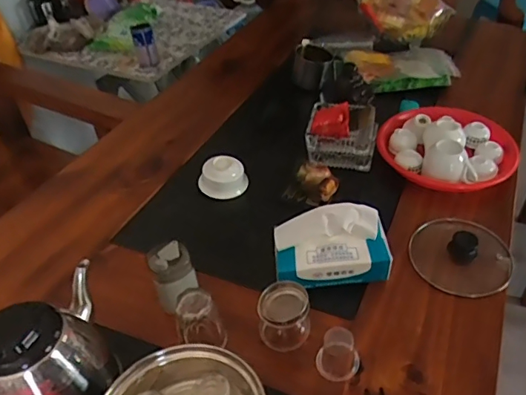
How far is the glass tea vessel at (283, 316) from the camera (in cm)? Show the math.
Endpoints: (283, 280), (283, 352)
Real span ~ 9.0 cm
Span in the image = 352 - 280 = 72 px
Focal length ~ 480 px
Distance from the camera = focal length * real span / span in the image = 480 * 9.0 / 72 = 60.0 cm
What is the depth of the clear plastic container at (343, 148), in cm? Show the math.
Endpoints: (304, 136), (376, 136)
Real span ~ 13.5 cm
Span in the image = 376 - 304 = 72 px
Distance from the camera = focal length * real span / span in the image = 480 * 13.5 / 72 = 90.0 cm
